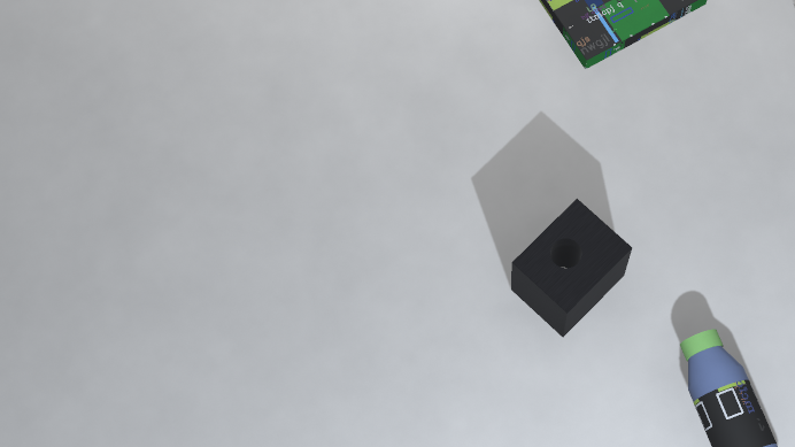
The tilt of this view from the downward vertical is 20°.
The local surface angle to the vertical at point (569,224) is 90°.
